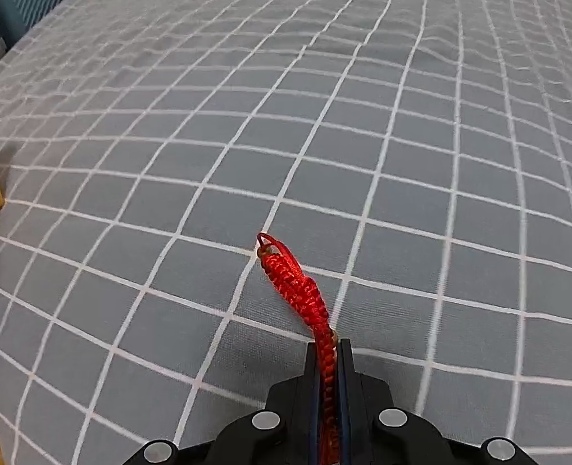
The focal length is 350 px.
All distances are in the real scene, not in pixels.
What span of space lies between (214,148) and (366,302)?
145 millimetres

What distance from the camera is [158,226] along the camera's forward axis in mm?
197

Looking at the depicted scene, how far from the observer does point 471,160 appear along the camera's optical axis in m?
0.213

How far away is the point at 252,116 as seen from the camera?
248 mm

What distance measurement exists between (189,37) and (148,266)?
11.90 inches

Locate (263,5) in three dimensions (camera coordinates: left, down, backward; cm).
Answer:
(3.9, -29.7, -38.1)

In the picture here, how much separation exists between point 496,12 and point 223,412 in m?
0.586

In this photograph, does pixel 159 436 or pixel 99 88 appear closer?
pixel 159 436

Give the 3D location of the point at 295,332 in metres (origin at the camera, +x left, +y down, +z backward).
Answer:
(-0.004, 0.046, -0.156)

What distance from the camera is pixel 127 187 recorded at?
0.716 ft

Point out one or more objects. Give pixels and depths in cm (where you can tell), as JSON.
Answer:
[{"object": "grey checked bedsheet", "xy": [386, 128], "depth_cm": 23.3}, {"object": "red braided cord bracelet", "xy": [299, 286]}]

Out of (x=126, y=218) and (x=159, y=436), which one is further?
(x=126, y=218)

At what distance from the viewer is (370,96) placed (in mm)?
256

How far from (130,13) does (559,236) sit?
621 millimetres

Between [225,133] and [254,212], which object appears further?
[225,133]

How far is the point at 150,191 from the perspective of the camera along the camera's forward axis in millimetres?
214

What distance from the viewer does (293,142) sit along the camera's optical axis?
228 mm

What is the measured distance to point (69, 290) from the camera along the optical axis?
17.7 cm
